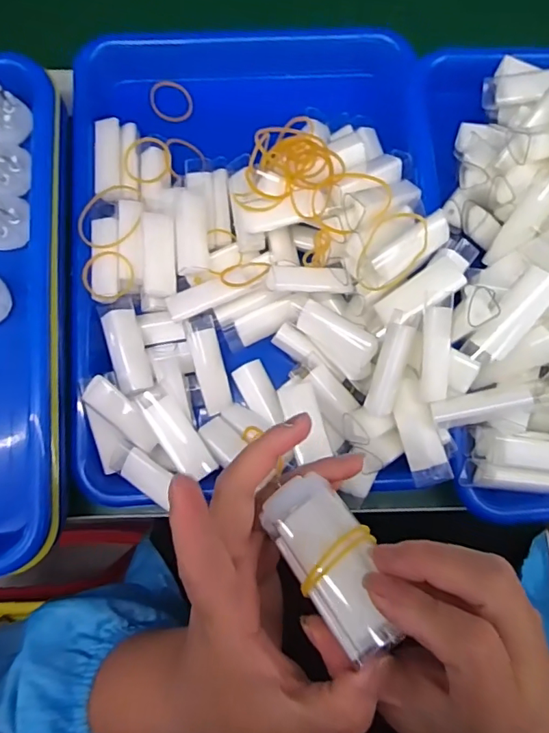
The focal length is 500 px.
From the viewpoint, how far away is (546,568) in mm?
491

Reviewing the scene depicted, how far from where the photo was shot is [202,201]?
1.124 feet

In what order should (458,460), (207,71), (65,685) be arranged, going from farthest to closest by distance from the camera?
1. (207,71)
2. (458,460)
3. (65,685)

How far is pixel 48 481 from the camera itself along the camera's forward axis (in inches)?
11.68

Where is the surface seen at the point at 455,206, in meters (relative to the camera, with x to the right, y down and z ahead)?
(0.118, -0.104, 0.327)

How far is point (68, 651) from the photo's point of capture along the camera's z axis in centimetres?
28.3

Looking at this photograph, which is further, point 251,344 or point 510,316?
point 251,344

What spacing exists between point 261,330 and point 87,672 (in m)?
0.227

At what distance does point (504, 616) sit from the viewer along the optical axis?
0.175 metres

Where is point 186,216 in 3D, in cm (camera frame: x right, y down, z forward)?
(-6.0, -10.2, 34.2)

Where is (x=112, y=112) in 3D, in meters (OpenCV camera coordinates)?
(-0.117, -0.184, 0.363)

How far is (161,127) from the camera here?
1.224 feet

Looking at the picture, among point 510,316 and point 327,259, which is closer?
point 510,316

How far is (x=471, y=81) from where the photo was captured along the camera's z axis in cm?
35.9

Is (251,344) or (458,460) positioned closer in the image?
(458,460)

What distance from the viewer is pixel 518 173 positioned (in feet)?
1.048

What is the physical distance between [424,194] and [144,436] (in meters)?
0.248

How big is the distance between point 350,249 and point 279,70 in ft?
0.591

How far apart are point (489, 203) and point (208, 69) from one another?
24.1 centimetres

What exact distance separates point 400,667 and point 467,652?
0.060 m

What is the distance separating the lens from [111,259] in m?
0.337

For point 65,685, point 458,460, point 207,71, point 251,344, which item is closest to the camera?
point 65,685

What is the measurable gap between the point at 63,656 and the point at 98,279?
0.745ft
